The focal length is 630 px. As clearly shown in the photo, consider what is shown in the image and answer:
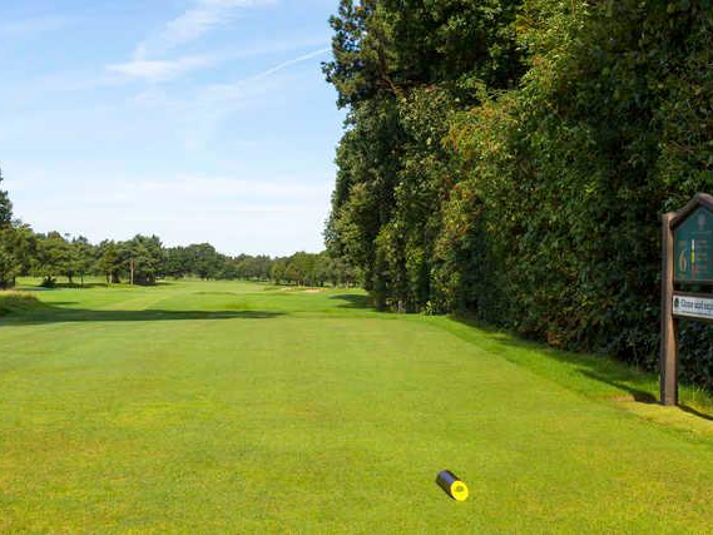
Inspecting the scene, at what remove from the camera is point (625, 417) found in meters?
6.55

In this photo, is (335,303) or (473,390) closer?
(473,390)

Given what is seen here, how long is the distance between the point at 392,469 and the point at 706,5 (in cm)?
663

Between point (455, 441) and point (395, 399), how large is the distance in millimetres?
1886

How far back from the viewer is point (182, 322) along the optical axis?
18.9 metres

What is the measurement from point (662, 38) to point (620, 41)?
99 centimetres

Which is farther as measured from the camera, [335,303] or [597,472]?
[335,303]

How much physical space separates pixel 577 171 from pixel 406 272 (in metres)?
20.8

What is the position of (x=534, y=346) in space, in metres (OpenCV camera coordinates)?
(3.70, 1.64, 13.23)

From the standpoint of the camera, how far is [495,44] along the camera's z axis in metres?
21.3

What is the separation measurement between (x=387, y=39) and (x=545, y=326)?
18662 millimetres

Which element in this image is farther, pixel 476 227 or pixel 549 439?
pixel 476 227

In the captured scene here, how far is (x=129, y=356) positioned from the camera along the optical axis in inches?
431

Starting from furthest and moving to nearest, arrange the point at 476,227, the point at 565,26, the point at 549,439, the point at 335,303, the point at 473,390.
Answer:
1. the point at 335,303
2. the point at 476,227
3. the point at 565,26
4. the point at 473,390
5. the point at 549,439

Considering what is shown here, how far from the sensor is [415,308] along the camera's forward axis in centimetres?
2957

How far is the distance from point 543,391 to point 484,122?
10.9 metres

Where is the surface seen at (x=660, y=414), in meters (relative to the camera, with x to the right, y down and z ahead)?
(3.23, 1.56, 6.77)

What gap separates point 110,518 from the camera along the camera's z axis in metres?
3.75

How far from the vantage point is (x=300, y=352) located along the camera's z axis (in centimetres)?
1147

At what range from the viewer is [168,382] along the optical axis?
27.4 ft

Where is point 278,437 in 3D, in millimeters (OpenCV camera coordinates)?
(-685, 1503, 5567)

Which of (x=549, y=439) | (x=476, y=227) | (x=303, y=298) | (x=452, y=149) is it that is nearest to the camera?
(x=549, y=439)

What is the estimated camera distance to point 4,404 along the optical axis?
273 inches
